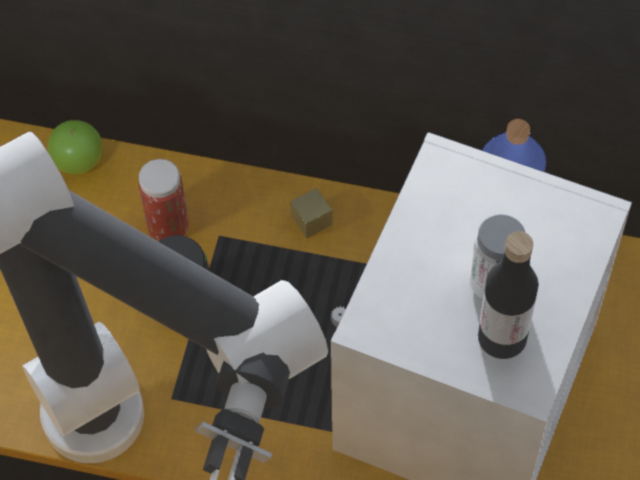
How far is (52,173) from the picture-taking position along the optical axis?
6.283ft

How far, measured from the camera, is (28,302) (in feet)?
6.72

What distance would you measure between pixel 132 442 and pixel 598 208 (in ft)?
2.37

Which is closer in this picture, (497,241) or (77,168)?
(497,241)

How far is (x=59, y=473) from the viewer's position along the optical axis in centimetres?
311.4

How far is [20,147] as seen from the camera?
1.93 metres

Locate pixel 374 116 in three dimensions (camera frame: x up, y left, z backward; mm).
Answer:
(211, -93, -2872)

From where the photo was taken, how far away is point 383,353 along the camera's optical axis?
2.03 meters

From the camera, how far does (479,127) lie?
2829 millimetres

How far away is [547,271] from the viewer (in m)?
2.08

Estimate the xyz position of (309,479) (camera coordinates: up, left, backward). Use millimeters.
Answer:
(-329, 14, -2314)

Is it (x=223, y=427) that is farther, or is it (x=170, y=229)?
(x=170, y=229)

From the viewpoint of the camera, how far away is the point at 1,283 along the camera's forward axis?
2470 mm

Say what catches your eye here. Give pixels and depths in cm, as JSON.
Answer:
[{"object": "jar", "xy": [163, 199], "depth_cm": 239.0}, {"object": "block", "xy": [311, 213], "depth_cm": 246.9}]

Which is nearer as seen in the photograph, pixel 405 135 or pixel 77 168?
pixel 77 168

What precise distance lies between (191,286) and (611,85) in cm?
94.3

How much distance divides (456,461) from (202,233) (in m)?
0.56

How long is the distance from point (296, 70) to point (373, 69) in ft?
0.45
